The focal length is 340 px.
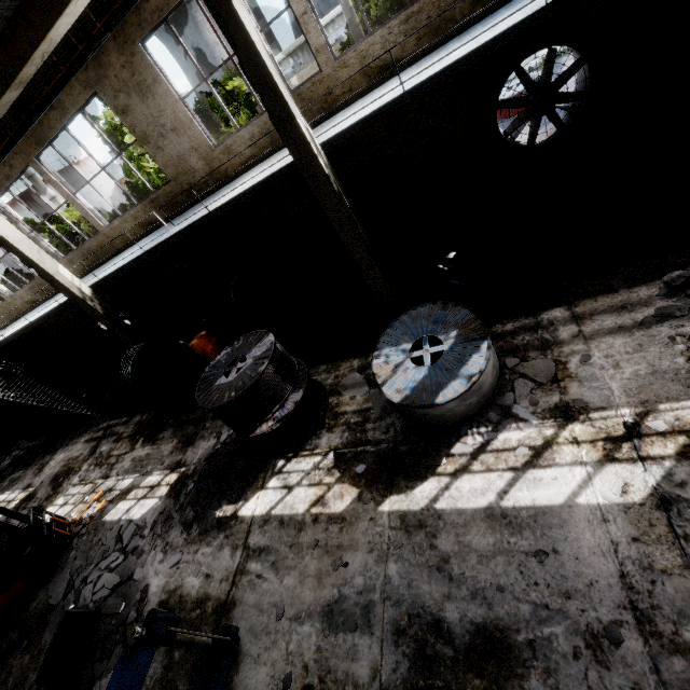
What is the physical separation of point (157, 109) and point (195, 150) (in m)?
1.25

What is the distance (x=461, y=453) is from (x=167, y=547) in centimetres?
646

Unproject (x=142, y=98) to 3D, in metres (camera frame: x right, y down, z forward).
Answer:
(-5.44, -6.63, 9.28)

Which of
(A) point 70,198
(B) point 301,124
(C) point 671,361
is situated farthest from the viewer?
(A) point 70,198

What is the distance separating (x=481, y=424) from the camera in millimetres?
5637

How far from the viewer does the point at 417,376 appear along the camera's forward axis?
572cm

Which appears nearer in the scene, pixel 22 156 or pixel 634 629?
pixel 634 629

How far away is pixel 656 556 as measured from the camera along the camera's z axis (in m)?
3.66

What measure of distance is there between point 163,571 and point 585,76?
45.1ft

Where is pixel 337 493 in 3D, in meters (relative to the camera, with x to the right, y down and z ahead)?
(-0.12, 2.63, 6.12)

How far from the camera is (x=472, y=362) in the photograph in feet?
17.5

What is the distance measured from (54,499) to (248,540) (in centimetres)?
931

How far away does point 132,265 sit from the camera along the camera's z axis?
1043 cm

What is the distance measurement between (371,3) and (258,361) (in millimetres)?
20924

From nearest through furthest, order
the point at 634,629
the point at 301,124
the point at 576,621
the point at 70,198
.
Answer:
the point at 634,629 → the point at 576,621 → the point at 301,124 → the point at 70,198

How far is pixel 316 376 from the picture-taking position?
28.6ft

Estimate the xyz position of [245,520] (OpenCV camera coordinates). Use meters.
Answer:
(-1.96, 3.44, 6.77)

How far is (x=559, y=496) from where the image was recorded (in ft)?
14.6

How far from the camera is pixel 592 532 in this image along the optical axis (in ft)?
13.3

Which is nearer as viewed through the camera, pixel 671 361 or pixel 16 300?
pixel 671 361

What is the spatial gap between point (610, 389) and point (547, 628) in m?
3.20

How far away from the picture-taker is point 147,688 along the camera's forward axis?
548 centimetres

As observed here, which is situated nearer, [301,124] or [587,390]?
[587,390]
